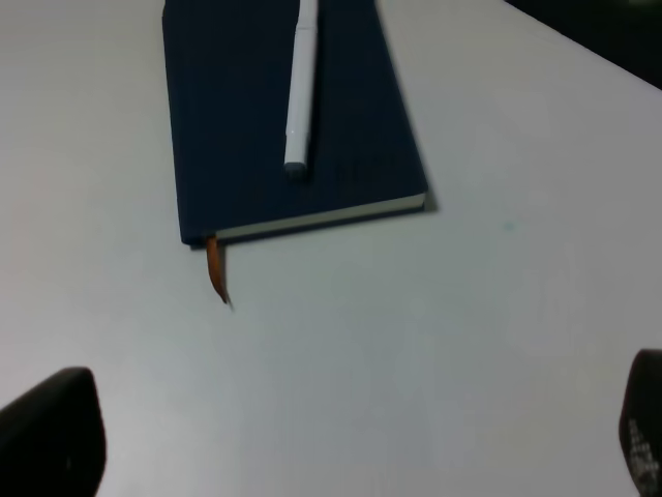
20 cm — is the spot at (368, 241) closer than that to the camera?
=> No.
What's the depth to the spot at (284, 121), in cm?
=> In camera coordinates, the spot at (284, 121) has a depth of 42.1 cm.
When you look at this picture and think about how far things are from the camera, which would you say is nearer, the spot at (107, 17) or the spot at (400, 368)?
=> When the spot at (107, 17) and the spot at (400, 368) are compared by distance to the camera, the closer is the spot at (400, 368).
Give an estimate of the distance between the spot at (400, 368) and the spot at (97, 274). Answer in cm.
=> The Euclidean distance from the spot at (400, 368) to the spot at (97, 274) measures 19.3 cm.
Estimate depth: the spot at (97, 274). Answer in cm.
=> By my estimate, the spot at (97, 274) is 39.1 cm from the camera.
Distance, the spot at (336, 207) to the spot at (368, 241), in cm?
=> In the real scene, the spot at (336, 207) and the spot at (368, 241) are separated by 3.0 cm, point to point.
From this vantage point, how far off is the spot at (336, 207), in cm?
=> The camera's distance to the spot at (336, 207) comes out to 38.7 cm.
